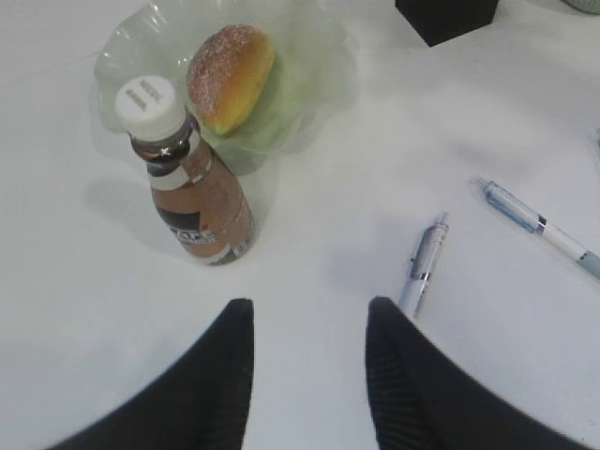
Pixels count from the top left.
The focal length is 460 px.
How far back from the lens is the point at (546, 123)? Answer in metres. -> 0.400 m
How far back from the lens is the point at (386, 360)? Answer in metres. -> 0.097 m
How far back from the lens is the point at (104, 218)? Answer in metres. -> 0.391 m
How far back from the lens is the point at (12, 417)? Answer in metres. -> 0.321 m
How far back from the lens is the point at (233, 206)? Answer in metres. -> 0.308 m
How far back from the lens is the point at (40, 99)? Answer in metres. -> 0.465 m
Has the point at (405, 398) got more than 0.065 m of space between it and the camera? Yes or no? -> Yes
